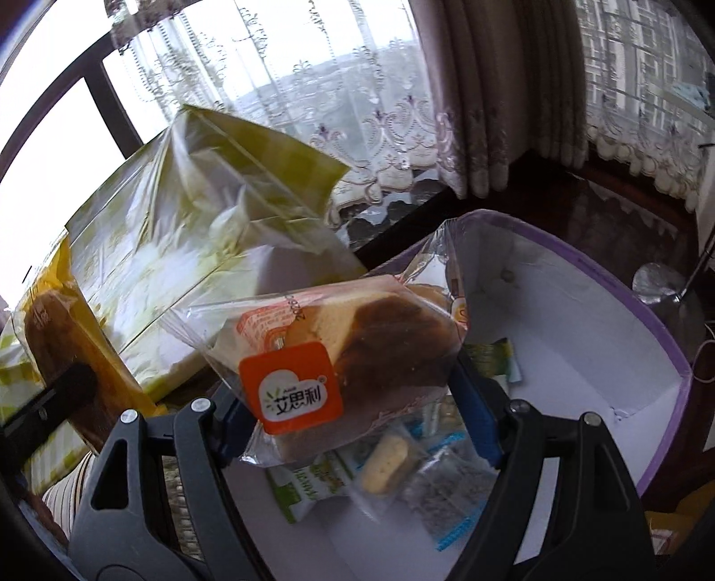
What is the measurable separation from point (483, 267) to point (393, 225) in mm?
748

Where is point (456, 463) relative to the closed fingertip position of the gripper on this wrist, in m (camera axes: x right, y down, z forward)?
(0.077, 0.111, 0.055)

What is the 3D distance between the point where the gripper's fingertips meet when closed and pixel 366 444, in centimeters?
15.0

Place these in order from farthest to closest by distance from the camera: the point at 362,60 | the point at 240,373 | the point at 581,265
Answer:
the point at 362,60 > the point at 581,265 > the point at 240,373

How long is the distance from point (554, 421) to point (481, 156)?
965 millimetres

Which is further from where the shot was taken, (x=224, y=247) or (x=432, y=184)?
(x=432, y=184)

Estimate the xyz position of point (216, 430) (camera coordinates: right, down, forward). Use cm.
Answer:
(-4.5, 4.5, 6.9)

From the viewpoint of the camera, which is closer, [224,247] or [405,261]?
[405,261]

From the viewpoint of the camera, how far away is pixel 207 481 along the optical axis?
0.047 meters

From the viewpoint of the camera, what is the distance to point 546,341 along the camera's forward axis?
24.4 cm

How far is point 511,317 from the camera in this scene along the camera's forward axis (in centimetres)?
27.6

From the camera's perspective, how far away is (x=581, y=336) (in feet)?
0.656

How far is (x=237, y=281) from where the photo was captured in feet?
0.695

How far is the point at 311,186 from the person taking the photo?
484mm

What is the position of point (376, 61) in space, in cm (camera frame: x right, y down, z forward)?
(4.4, -70.3, 65.5)

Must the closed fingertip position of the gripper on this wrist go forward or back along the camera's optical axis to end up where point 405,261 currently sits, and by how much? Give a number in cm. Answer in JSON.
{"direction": "forward", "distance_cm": 8.3}

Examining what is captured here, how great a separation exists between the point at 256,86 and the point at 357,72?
314 mm

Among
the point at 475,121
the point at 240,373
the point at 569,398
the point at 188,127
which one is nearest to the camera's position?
the point at 240,373

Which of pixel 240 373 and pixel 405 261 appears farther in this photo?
pixel 405 261

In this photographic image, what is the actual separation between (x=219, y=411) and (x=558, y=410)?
281mm

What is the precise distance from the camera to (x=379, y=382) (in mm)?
90

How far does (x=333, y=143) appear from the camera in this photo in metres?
0.806

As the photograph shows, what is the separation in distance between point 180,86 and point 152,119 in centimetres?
12.3

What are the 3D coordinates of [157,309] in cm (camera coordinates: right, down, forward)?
(-21.7, 2.5, 23.3)

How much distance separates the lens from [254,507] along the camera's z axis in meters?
0.153

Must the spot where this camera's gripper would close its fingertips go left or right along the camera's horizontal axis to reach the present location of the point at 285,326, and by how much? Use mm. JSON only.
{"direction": "left", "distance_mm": 24}

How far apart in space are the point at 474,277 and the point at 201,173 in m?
0.325
